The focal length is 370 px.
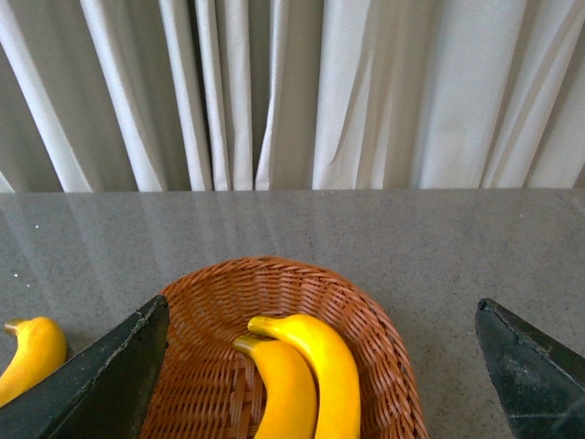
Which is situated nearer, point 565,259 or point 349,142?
point 565,259

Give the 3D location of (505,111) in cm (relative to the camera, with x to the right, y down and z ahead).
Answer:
(31.9, -16.2, 55.2)

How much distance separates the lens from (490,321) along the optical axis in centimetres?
9.3

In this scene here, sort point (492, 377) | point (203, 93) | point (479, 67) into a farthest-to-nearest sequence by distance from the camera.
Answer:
point (203, 93) → point (479, 67) → point (492, 377)

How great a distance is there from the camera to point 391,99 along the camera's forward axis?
1.803ft

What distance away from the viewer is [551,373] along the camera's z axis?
0.241 feet

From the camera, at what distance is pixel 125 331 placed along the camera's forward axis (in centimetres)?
7.9

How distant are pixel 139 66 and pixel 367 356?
520 mm

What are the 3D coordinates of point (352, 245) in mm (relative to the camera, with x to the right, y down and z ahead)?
(82, 35, 508)

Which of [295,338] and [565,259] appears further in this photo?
[565,259]

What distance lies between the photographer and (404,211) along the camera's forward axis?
0.580 metres

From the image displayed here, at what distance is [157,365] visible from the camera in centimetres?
9.0

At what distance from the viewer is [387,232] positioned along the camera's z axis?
535mm

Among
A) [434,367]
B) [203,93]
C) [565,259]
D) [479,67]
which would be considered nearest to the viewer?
[434,367]

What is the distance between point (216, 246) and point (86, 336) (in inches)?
7.55

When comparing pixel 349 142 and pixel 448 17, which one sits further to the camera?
pixel 349 142

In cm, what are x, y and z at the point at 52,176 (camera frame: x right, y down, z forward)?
(-43.5, -7.9, 66.6)

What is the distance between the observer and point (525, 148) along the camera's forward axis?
58.1cm

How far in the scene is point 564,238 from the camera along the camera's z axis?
51.2 centimetres

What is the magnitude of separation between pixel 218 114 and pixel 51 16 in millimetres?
269

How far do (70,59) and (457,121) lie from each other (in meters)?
0.598

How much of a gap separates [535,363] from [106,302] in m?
0.442

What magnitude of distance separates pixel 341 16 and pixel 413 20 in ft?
0.338
